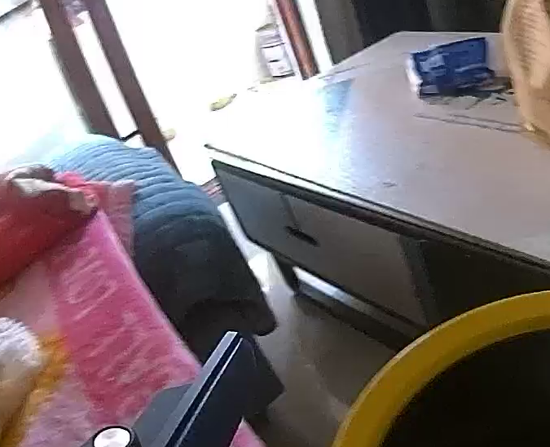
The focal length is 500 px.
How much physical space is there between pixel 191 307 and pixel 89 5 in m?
1.308

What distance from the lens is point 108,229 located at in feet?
1.996

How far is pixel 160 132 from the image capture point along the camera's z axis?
1847 mm

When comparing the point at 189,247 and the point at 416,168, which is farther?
the point at 189,247

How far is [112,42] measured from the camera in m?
1.657

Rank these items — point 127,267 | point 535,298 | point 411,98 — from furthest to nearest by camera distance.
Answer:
1. point 411,98
2. point 127,267
3. point 535,298

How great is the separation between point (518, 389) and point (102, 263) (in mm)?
415

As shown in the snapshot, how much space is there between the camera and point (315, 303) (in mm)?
1203

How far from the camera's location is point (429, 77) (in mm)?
876

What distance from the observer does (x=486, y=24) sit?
1.893 meters

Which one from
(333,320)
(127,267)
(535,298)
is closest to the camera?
(535,298)

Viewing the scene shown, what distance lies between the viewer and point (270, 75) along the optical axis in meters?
3.074

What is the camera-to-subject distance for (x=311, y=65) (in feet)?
6.631

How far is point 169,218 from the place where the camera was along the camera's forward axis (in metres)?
0.812

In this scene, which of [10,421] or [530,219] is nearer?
[10,421]

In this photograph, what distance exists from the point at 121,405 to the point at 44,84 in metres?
1.592

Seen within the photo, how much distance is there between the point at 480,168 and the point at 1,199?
2.191ft

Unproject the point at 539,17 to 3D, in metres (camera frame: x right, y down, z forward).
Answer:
(0.297, -0.245, 0.491)

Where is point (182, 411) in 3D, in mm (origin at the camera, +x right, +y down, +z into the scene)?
(-19, 36, 92)

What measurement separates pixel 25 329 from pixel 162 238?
387 millimetres

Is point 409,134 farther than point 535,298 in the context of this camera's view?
Yes

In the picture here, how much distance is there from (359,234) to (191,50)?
2.166 m

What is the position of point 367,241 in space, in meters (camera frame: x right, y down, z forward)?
(0.140, 0.026, 0.750)
